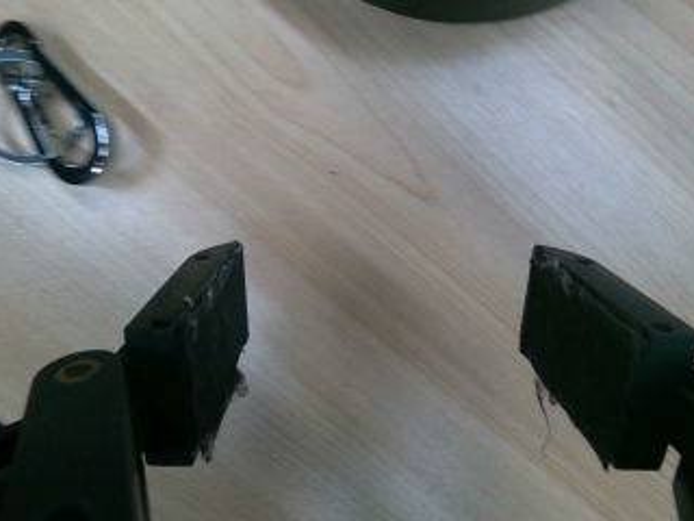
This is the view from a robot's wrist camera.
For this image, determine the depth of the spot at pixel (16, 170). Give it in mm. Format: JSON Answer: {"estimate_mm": 134}
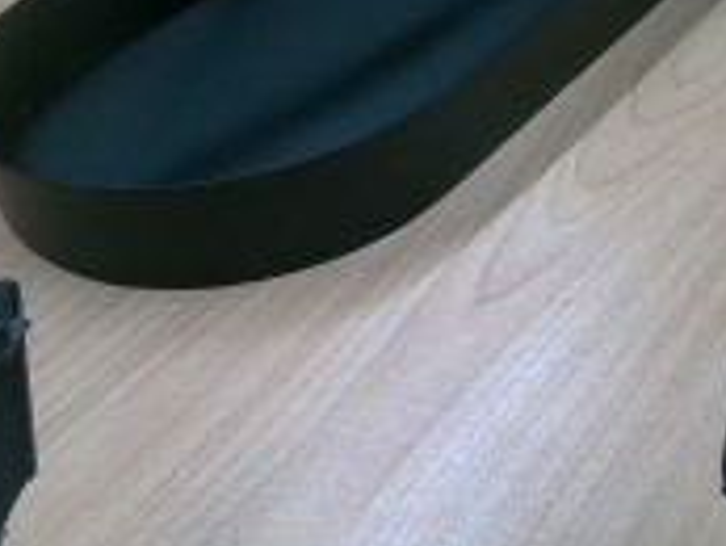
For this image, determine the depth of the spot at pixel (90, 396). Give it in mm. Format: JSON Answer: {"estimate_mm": 196}
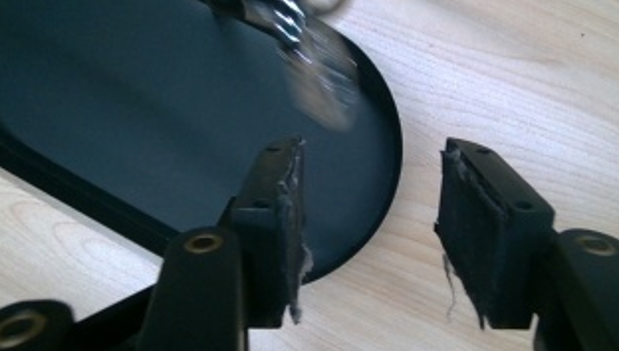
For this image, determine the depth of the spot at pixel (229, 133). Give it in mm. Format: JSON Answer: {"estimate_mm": 269}
